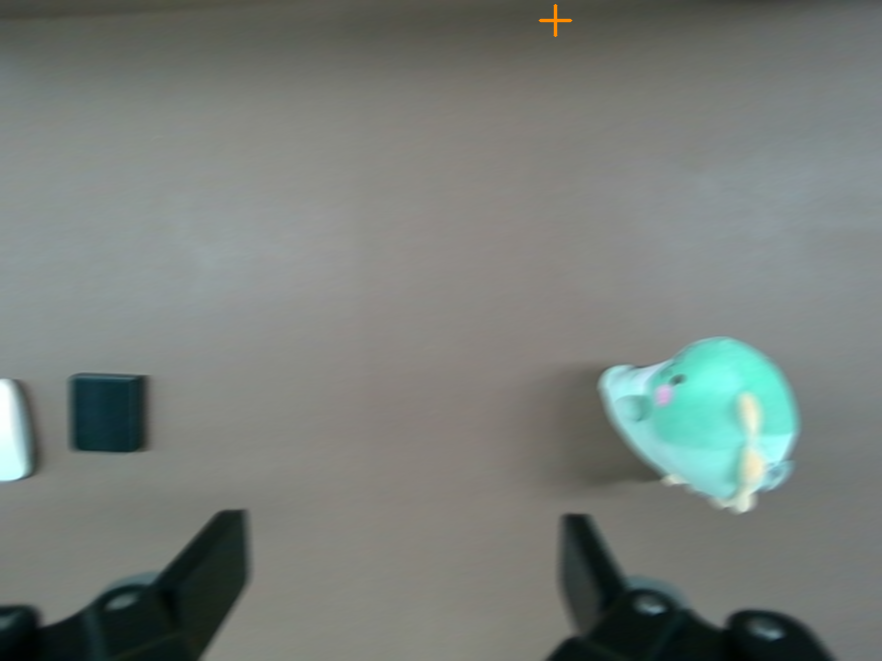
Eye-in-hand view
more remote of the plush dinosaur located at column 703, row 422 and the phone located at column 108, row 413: the phone
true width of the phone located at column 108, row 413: 7.9 cm
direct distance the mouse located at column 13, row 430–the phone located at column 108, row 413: 10.4 cm
